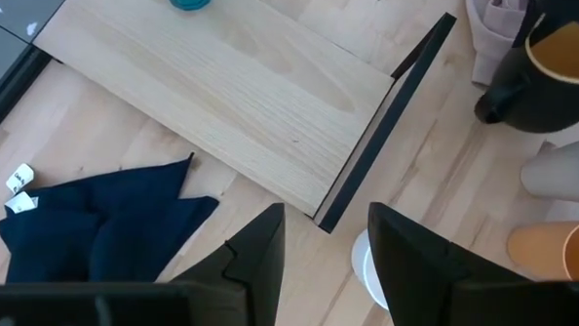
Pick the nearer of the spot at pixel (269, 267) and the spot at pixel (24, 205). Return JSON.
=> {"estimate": "spot at pixel (269, 267)"}
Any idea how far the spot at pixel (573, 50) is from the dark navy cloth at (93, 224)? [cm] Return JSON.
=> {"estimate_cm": 56.8}
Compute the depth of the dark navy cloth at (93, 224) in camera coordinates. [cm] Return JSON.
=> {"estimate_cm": 37.9}
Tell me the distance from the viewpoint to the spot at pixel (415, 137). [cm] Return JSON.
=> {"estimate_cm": 41.7}
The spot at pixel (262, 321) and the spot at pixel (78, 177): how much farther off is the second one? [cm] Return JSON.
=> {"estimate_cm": 34.3}
